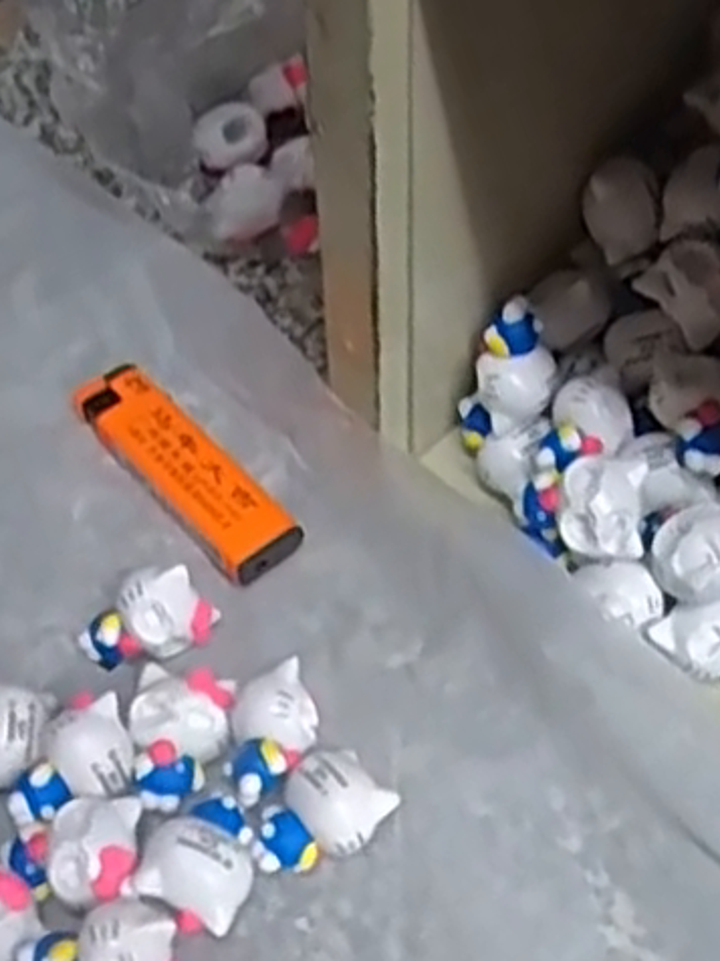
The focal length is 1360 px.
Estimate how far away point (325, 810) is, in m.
0.32
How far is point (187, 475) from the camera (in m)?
0.39
